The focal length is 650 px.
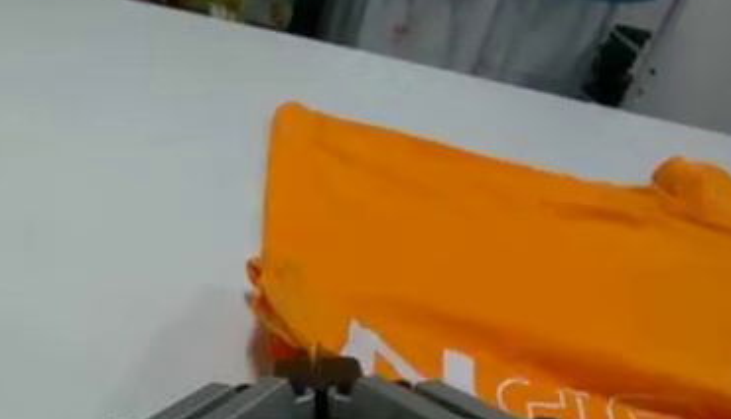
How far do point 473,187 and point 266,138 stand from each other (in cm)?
15.1

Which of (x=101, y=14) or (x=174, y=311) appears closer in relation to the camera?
(x=174, y=311)

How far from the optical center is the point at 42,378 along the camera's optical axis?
9.43 inches

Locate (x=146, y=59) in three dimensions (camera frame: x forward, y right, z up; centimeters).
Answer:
(51.6, -18.1, 12.4)

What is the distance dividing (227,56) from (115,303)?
339mm

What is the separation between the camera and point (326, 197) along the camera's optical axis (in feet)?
1.334

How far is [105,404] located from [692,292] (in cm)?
36.4

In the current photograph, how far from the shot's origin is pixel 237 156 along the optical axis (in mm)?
427

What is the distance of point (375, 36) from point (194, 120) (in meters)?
1.165

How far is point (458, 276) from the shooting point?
37.4 cm

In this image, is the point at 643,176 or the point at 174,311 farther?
the point at 643,176

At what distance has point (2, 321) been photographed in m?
0.256

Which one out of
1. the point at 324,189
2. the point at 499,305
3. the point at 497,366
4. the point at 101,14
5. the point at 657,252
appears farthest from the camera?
the point at 101,14

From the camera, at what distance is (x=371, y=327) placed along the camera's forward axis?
318 mm

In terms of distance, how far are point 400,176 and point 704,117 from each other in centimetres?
202.3

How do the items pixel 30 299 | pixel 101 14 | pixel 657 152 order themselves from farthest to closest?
pixel 657 152, pixel 101 14, pixel 30 299

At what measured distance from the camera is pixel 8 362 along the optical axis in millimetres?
240

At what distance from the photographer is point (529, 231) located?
44.4cm

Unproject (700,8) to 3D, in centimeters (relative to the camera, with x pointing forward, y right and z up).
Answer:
(198.1, 94.9, 57.6)

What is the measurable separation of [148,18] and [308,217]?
33.0 cm

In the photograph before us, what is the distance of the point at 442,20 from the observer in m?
1.559

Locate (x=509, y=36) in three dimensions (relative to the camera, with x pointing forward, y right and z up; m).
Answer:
(1.957, 0.411, 0.506)

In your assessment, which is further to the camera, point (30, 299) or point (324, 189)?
point (324, 189)
